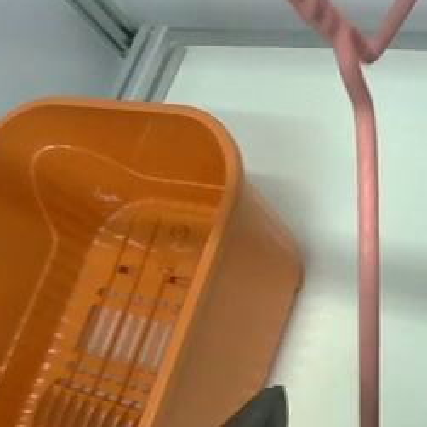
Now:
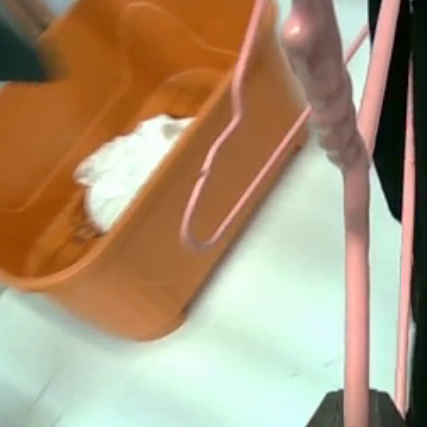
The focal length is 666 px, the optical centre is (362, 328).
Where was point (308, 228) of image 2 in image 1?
[339, 401]
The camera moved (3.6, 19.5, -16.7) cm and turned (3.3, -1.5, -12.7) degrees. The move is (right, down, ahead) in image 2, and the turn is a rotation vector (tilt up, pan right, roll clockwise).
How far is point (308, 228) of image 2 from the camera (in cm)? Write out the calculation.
In image 1: (339, 401)
Lens distortion: small
Without the rotation = (339, 401) rotated by (-3.3, 1.5, 12.7) degrees = (336, 435)
Disparity in y = 435 − 228 = 207 px
Pixels from centre = 435 − 328 = 107 px
Depth = (focal length × move down − pixels from centre × move ahead) ÷ disparity = (666 × 19.5 − 107 × (-16.7)) ÷ 207 = (12987 − (-1786.9)) ÷ 207 = 14773.9 ÷ 207 = 71.4 cm
